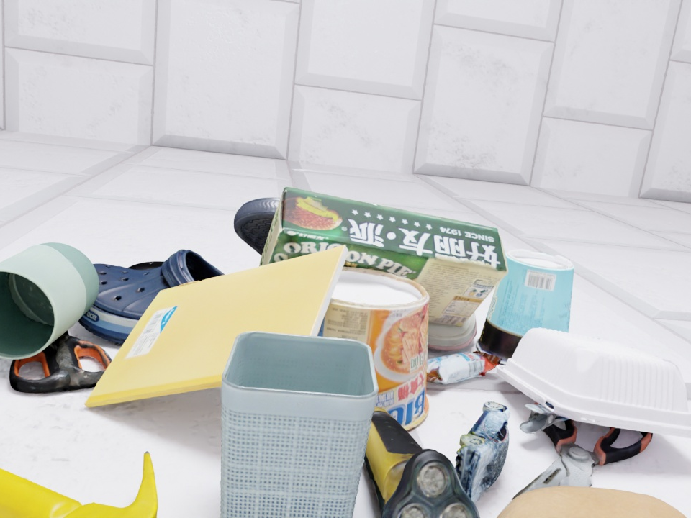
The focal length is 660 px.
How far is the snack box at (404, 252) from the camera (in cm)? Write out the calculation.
Edges: (267, 235), (500, 280)
Physical span ≈ 24.9 cm
Span in pixels = √((500 - 267)² + (280 - 235)²) = 237 px
Distance = focal length × physical span / span in pixels = 660 × 24.9 / 237 = 69.3 cm
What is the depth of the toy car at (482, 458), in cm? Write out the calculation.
Edges: (498, 402), (473, 501)
Physical span ≈ 7.7 cm
Span in pixels = √((498 - 473)² + (501 - 402)²) = 102 px
Distance = focal length × physical span / span in pixels = 660 × 7.7 / 102 = 49.8 cm
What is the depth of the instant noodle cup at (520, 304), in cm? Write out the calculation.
Edges: (510, 250), (510, 357)
Physical span ≈ 12.5 cm
Span in pixels = 357 - 250 = 107 px
Distance = focal length × physical span / span in pixels = 660 × 12.5 / 107 = 77.1 cm
